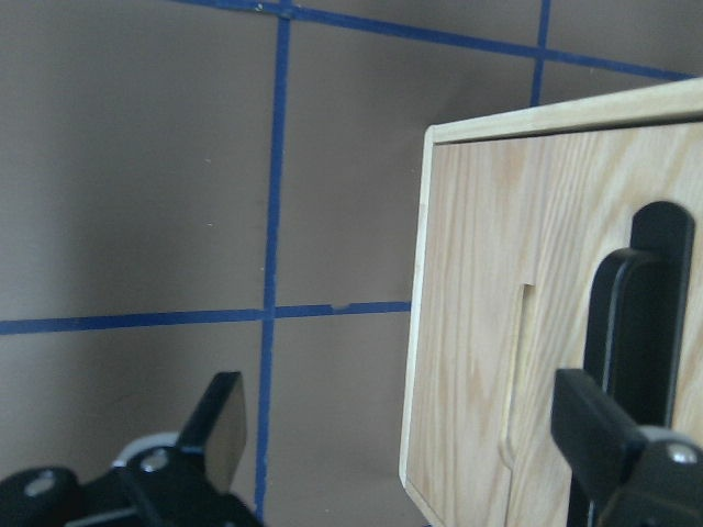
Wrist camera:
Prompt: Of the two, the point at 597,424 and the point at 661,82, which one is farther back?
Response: point at 661,82

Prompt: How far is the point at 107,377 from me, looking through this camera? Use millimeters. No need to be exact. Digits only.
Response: 390

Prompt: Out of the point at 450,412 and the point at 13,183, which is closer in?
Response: point at 13,183

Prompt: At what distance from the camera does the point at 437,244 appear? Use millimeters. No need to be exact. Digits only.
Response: 428

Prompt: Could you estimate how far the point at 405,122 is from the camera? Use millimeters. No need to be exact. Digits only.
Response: 441

